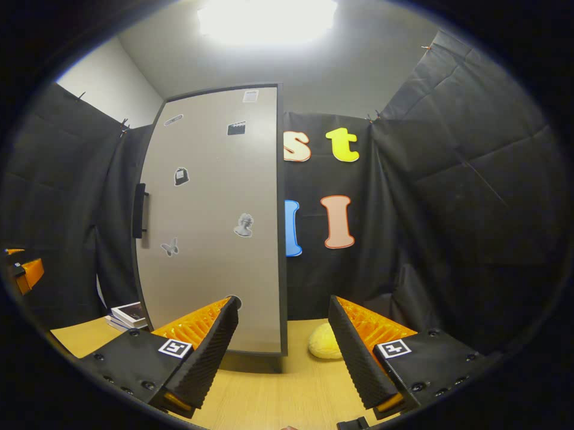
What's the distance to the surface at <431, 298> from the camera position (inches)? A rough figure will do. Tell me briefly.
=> The camera is 24 inches from the surface at <431, 298>.
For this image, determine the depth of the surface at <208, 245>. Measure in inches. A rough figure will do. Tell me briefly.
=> I'd estimate 15 inches.
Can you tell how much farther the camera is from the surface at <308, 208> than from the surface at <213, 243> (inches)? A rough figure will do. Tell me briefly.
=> 28 inches farther.
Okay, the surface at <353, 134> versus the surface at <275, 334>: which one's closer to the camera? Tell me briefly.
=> That would be the surface at <275, 334>.
